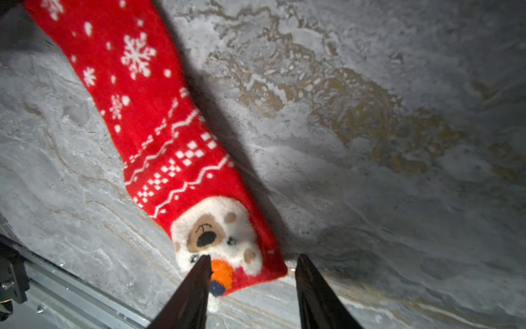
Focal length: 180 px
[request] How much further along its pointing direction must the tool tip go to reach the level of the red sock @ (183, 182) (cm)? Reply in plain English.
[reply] To be level with the red sock @ (183, 182), the gripper must still advance 3.1 cm.
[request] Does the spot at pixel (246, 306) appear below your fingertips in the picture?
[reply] Yes.
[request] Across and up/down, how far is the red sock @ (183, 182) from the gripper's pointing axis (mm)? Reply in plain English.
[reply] To line the gripper up with the red sock @ (183, 182) in its own frame, it should move 45 mm left and 28 mm up.
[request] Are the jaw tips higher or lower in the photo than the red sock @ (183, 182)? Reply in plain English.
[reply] In the photo, the jaw tips appear lower than the red sock @ (183, 182).
